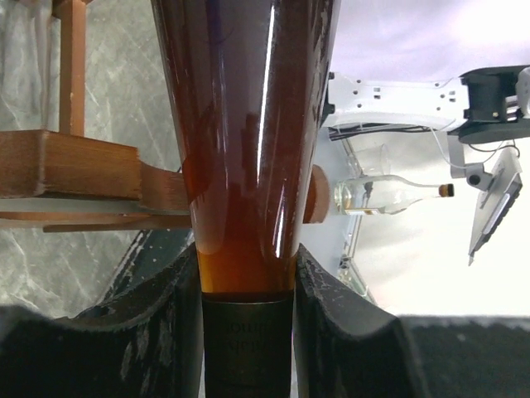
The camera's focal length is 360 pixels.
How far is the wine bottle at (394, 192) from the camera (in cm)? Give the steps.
Actual size ≈ 9.4 cm
Edges: (394, 175), (394, 213)
Size in the image = 213 - 175 = 38 px
Distance = focal length * actual size / size in the image = 360 * 9.4 / 38 = 89.1 cm
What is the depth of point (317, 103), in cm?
10.6
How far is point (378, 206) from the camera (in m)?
0.899
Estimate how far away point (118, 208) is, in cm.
10.3
